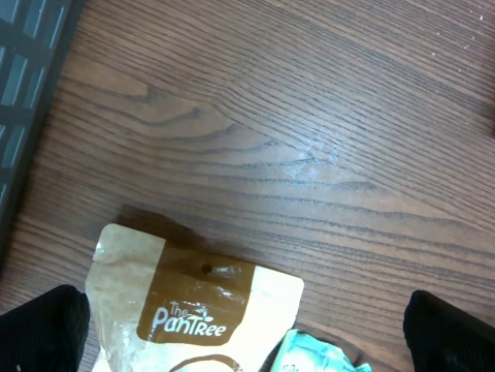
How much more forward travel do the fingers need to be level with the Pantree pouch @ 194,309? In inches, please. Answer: approximately 3.8 inches
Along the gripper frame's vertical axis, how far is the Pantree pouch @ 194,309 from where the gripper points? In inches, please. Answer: down 4.1 inches
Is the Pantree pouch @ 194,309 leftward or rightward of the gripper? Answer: left
